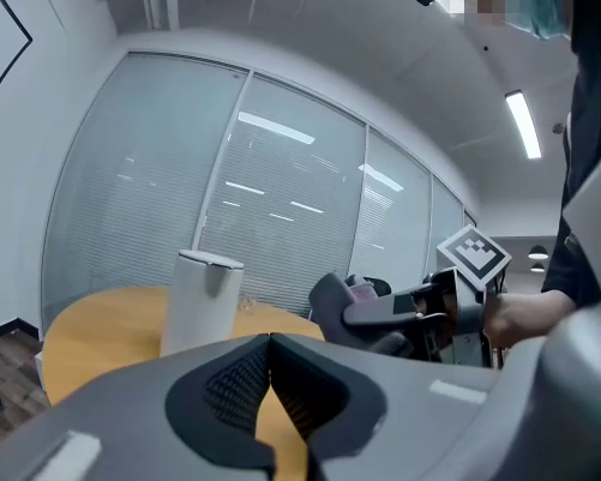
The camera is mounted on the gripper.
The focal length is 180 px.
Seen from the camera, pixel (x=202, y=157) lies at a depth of 97.4 centimeters.
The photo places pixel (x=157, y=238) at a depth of 85.5 centimeters.
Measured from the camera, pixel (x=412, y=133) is 190.7 centimeters away.
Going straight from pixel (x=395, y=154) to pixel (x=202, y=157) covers 180.2 centimeters.
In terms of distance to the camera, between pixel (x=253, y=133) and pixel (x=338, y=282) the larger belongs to pixel (x=253, y=133).
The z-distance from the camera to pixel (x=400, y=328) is 16.7 centimeters.
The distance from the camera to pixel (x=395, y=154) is 172.3 centimeters.
